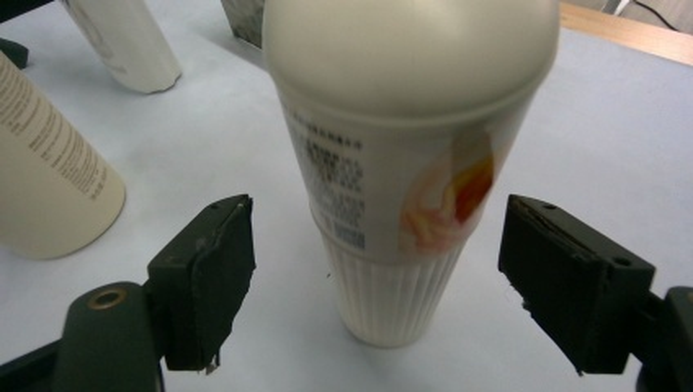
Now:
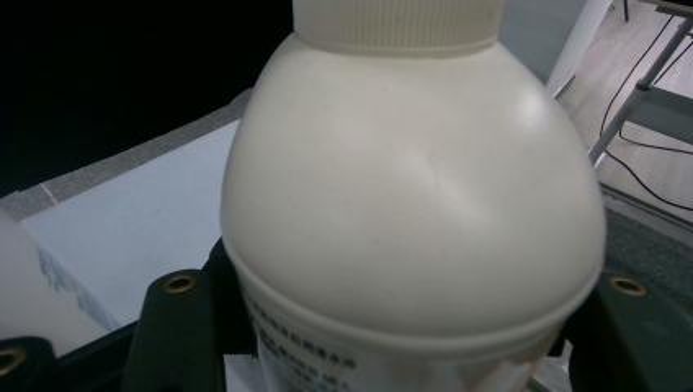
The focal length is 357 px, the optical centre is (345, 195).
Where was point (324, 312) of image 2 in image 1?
moved
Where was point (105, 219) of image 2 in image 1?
out of view
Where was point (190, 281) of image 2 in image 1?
on the gripper
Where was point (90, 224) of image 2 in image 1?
out of view
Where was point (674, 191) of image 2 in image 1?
out of view
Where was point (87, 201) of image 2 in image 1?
out of view
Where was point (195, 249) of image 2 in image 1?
out of view
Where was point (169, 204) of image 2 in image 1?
out of view
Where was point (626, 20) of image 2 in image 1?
out of view
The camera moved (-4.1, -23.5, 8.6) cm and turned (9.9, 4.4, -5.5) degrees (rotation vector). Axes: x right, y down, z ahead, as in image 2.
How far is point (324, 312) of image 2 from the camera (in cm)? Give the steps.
In image 1: it moved, so can't triangulate
Depth ≈ 5.6 cm
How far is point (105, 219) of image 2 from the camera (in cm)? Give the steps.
In image 1: out of view, so can't triangulate
Depth ≈ 38.5 cm
